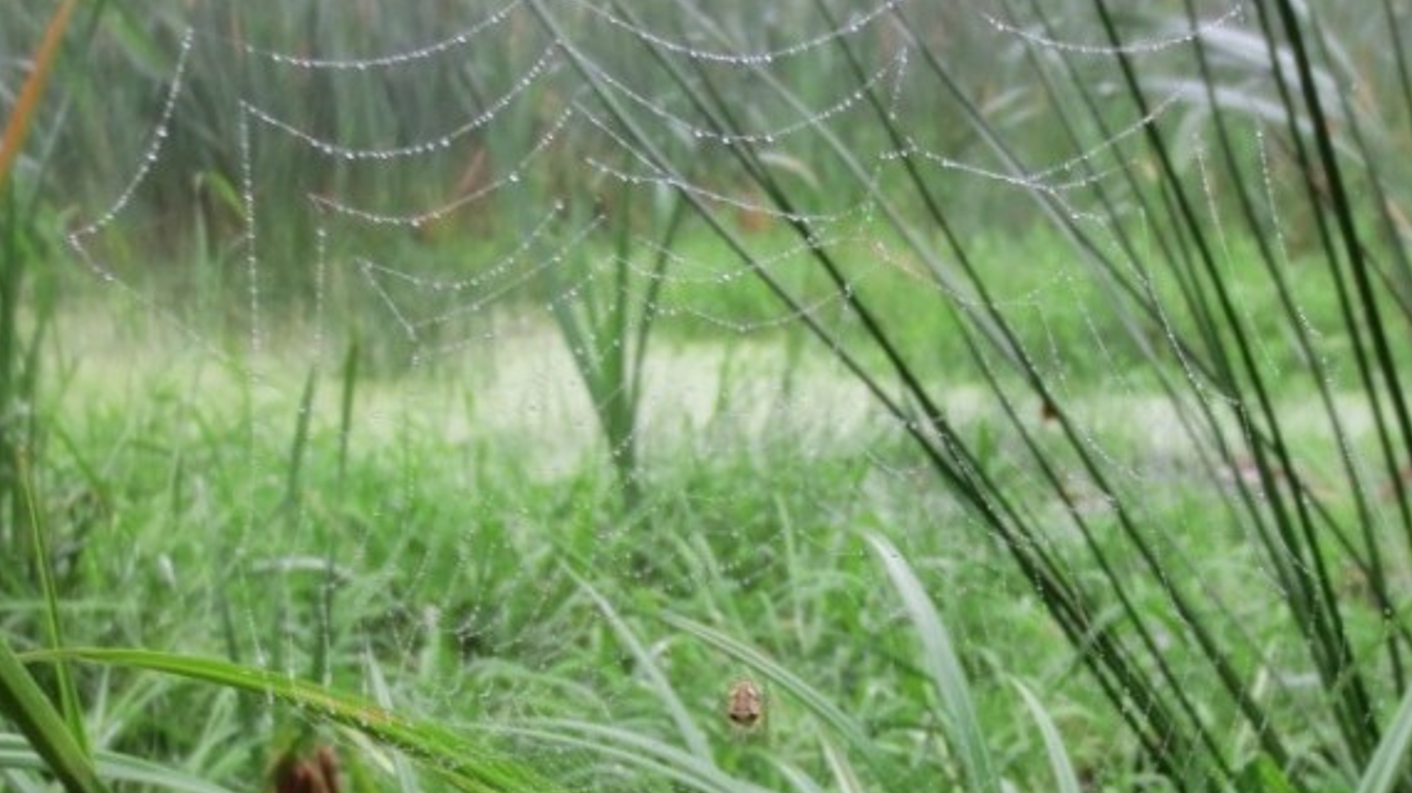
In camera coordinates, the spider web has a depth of 0.868 metres.
